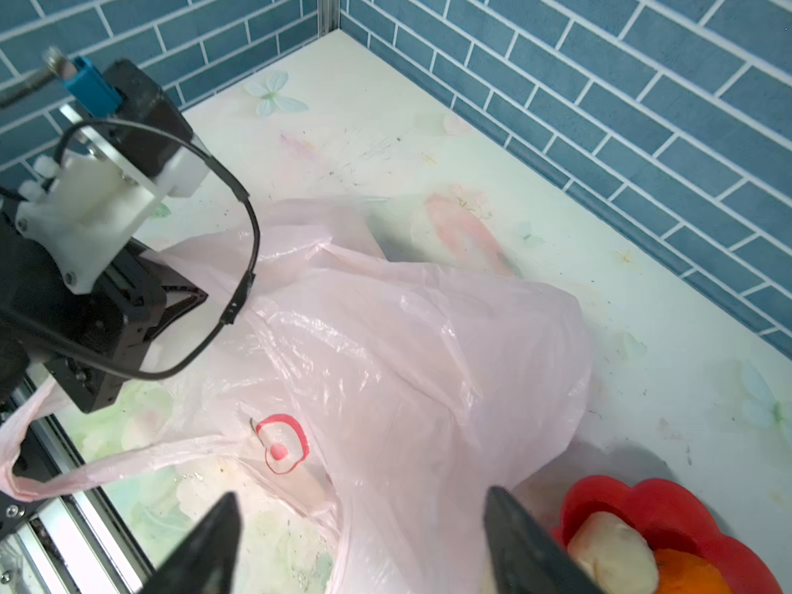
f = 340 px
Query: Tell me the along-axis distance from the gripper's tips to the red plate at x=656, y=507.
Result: 16.2cm
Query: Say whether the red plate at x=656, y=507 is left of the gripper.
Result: No
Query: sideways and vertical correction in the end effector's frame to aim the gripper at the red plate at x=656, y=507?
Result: 31.0cm right and 23.6cm down
